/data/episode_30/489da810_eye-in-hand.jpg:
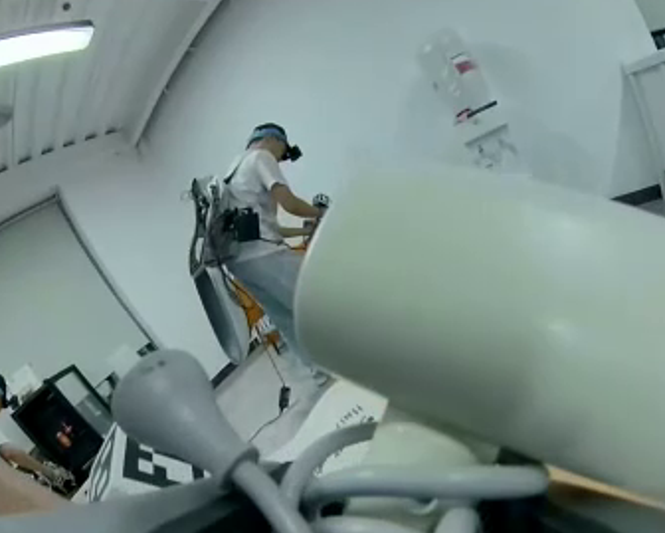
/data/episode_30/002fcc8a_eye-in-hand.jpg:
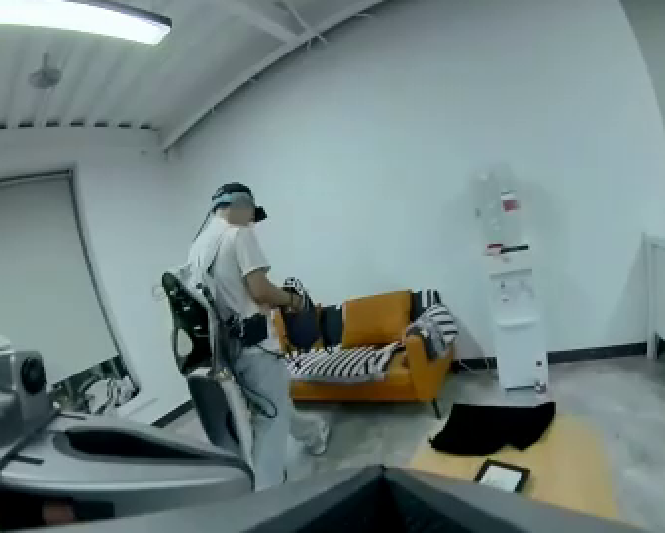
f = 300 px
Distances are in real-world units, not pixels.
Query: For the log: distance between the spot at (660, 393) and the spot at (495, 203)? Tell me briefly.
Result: 1.35 metres
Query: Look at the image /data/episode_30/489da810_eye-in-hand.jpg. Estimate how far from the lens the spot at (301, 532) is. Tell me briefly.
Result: I'd estimate 0.05 metres.
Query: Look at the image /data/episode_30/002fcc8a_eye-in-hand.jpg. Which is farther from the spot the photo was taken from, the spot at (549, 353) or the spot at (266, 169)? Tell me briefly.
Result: The spot at (266, 169) is farther.
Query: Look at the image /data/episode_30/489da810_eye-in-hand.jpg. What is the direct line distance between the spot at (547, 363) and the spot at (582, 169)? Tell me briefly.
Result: Roughly 1.96 metres in a straight line.
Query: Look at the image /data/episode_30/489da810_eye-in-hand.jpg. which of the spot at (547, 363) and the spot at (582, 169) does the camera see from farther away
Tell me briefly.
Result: The spot at (582, 169).
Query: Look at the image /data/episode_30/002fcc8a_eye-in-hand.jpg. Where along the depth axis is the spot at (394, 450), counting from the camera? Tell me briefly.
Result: 1.31 metres.
